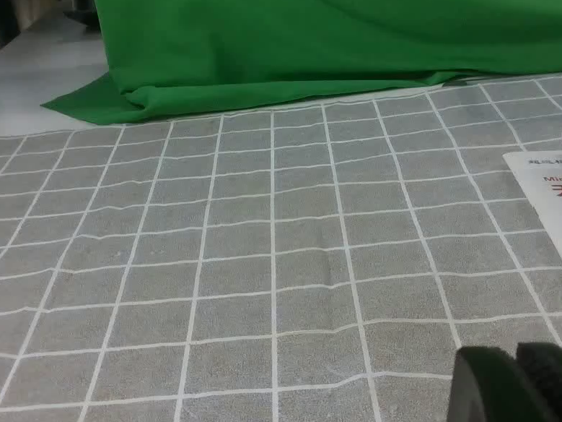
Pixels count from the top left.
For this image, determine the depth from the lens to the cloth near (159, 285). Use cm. 40.5 centimetres.
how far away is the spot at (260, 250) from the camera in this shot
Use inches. 16.7 inches.
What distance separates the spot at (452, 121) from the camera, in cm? 53.9 centimetres.
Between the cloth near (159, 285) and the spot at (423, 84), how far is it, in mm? 334 millimetres.
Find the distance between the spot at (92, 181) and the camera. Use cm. 54.0 centimetres.
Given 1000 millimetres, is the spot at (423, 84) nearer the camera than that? Yes.
